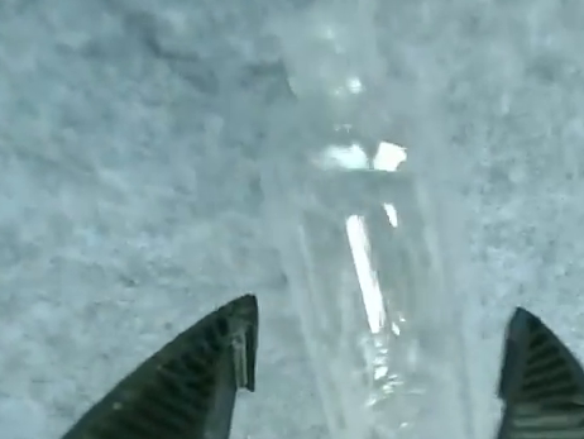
Q1. Where along the depth axis is point (152, 296), counting from the camera? Reply in plain English.
A1. Around 15.8cm.

Q2. Tell me the distance between the camera and point (63, 205). Reply in plain English.
A2. Roughly 14.9cm.

Q3. I'd like the distance from the camera to point (127, 29). Reply in plain English.
A3. It's about 13.1cm away.

Q4. Determine whether point (23, 98) is positioned at a distance of less than 10cm from the camera. Yes or no?
A4. No.

Q5. Please tell me the depth of point (560, 171) as seen from the camera. Reply in plain English.
A5. I'd estimate 14.0cm.

Q6. Depth of point (382, 338) from the viewer? Reply in plain English.
A6. About 16.1cm.

